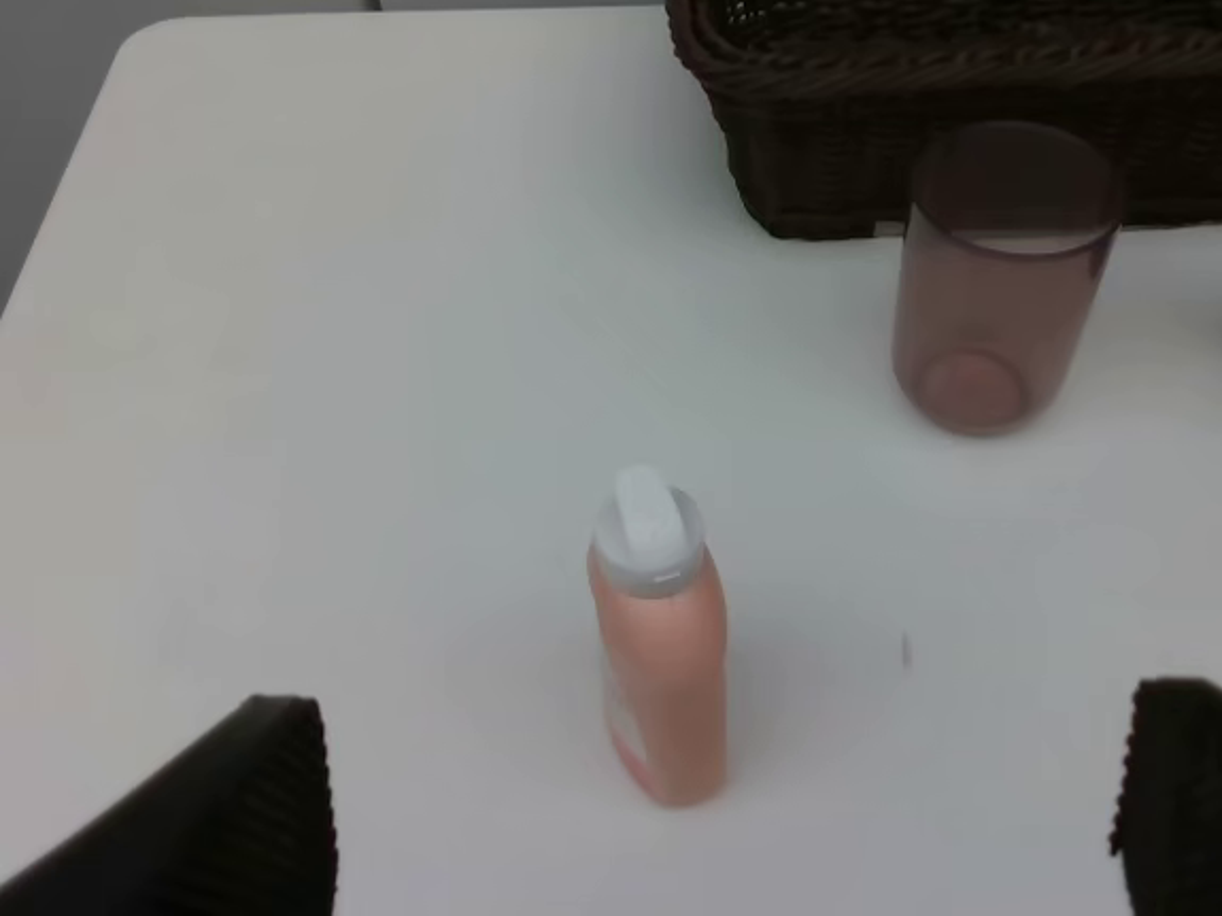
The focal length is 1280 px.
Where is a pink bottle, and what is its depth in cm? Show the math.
Location: (653, 577)
Edges: (603, 643), (726, 629)
Size in pixels = √((726 − 603)² + (643 − 629)²) = 124 px
Real size ≈ 3.2 cm
Distance from the camera = focal length × real size / size in pixels = 1280 × 3.2 / 124 = 33.0 cm
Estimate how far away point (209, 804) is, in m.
0.097
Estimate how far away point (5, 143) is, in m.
0.735
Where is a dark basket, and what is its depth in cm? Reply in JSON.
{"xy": [1174, 77], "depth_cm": 45.7}
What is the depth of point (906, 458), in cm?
46.6
